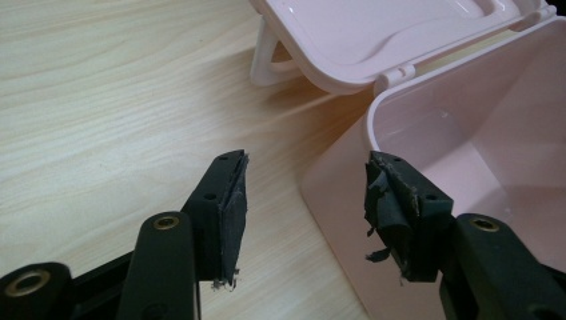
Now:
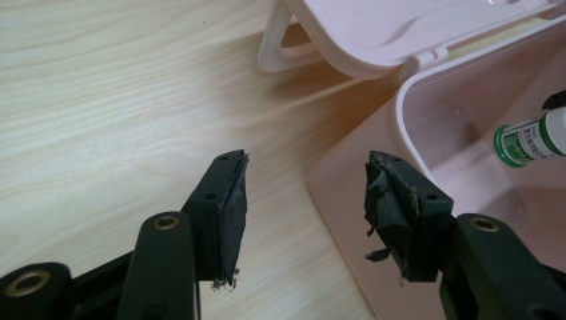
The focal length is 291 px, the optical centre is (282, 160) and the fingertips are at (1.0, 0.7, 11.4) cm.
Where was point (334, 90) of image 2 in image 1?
[321, 100]
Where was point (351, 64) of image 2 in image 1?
[328, 82]
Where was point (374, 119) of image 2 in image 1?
[351, 130]
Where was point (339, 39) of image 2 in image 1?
[316, 58]
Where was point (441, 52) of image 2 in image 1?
[408, 70]
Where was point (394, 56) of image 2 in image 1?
[368, 73]
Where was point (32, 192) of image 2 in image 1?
[48, 203]
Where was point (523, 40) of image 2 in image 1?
[491, 53]
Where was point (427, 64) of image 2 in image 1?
[396, 81]
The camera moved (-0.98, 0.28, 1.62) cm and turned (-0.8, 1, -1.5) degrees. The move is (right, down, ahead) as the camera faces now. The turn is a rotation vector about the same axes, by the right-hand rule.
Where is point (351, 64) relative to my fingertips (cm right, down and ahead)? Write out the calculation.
In image 1: (328, 82)
Lens distortion: small
With the camera's turn undone = (328, 82) rotated by (0.8, -1, 1.5) degrees = (325, 79)
Shift in x = 325 - 351 = -26 px
Pixels from centre = 325 - 282 = 43 px
Depth = (focal length * move right - pixels from centre * move ahead) / shift = (291 * (-0.98) - 43 * 1.62) / (-26) = (-285.18 - 69.66) / (-26) = -354.84 / (-26) = 13.6 cm
Right of the camera = (x - centre x) * depth / focal length = (351 - 282) * 13.6 / 291 = 3.2 cm
Down from the camera = (y - centre y) * depth / focal length = (64 - 160) * 13.6 / 291 = -4.5 cm
From the fingertips = (right, down, depth) - fingertips = (3.2, -4.5, 13.6) - (1.0, 0.7, 11.4) = (2.2, -5.2, 2.2) cm
Between the fingers? no
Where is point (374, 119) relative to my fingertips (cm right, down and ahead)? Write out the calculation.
In image 1: (351, 130)
Lens distortion: small
With the camera's turn undone = (351, 130) rotated by (0.8, -1, 1.5) degrees = (347, 128)
Shift in x = 347 - 374 = -27 px
Pixels from centre = 347 - 282 = 65 px
Depth = (focal length * move right - pixels from centre * move ahead) / shift = (291 * (-0.98) - 65 * 1.62) / (-27) = (-285.18 - 105.3) / (-27) = -390.48 / (-27) = 14.5 cm
Right of the camera = (x - centre x) * depth / focal length = (374 - 282) * 14.5 / 291 = 4.6 cm
Down from the camera = (y - centre y) * depth / focal length = (119 - 160) * 14.5 / 291 = -2.0 cm
From the fingertips = (right, down, depth) - fingertips = (4.6, -2.0, 14.5) - (1.0, 0.7, 11.4) = (3.6, -2.7, 3.1) cm
Between the fingers? no
